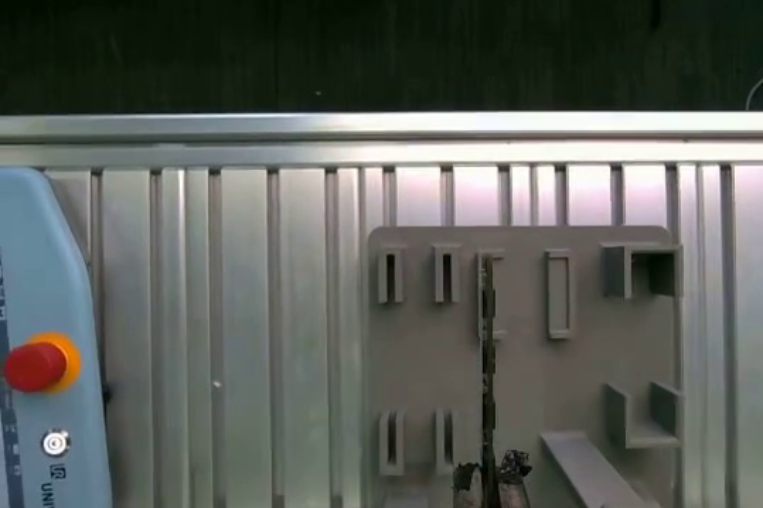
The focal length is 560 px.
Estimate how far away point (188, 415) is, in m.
0.378
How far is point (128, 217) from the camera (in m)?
0.377
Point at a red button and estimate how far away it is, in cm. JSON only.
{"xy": [36, 365], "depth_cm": 32.4}
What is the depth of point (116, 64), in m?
1.185
